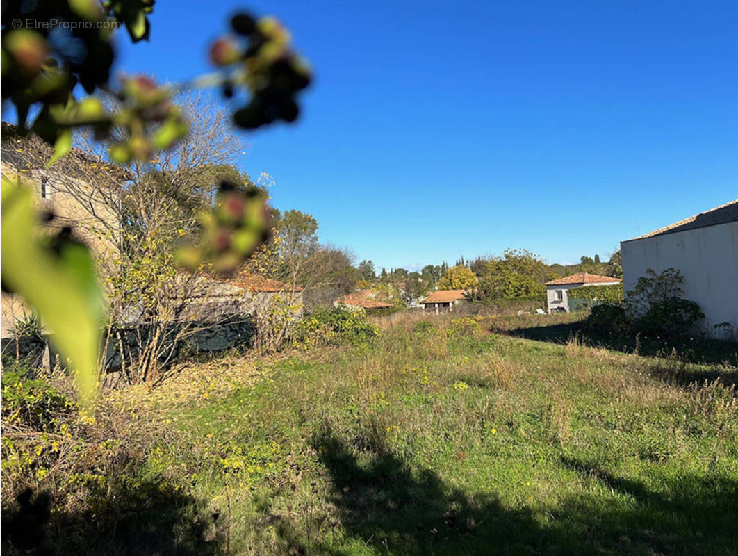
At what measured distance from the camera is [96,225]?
8414mm

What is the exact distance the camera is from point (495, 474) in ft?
12.4

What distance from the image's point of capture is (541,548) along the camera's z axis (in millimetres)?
2699

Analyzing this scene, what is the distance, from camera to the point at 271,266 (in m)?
10.5

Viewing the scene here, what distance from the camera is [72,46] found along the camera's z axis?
45 centimetres

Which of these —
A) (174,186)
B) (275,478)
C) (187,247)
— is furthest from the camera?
(174,186)

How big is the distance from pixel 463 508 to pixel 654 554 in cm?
123

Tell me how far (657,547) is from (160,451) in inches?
161

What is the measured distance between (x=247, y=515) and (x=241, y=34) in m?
3.58

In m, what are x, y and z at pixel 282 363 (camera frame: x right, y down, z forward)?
(-1.99, 1.96, 9.81)

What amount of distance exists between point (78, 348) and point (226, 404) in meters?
6.73

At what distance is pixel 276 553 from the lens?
282cm

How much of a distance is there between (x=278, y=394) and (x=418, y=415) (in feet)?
8.33

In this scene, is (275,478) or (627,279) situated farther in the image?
(627,279)

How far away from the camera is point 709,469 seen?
3.67m

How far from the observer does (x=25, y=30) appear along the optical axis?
408 mm

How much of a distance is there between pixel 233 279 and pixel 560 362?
8581mm

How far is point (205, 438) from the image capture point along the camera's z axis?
185 inches

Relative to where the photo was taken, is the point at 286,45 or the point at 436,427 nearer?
the point at 286,45

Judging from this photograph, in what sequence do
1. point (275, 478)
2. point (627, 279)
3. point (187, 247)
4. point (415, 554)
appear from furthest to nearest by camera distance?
1. point (627, 279)
2. point (275, 478)
3. point (415, 554)
4. point (187, 247)

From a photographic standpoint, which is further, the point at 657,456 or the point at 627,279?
the point at 627,279

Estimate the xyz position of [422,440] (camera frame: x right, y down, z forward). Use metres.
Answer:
(0.58, 1.74, 4.58)

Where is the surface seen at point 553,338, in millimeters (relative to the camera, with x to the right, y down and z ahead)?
(5365, 1768, 12391)
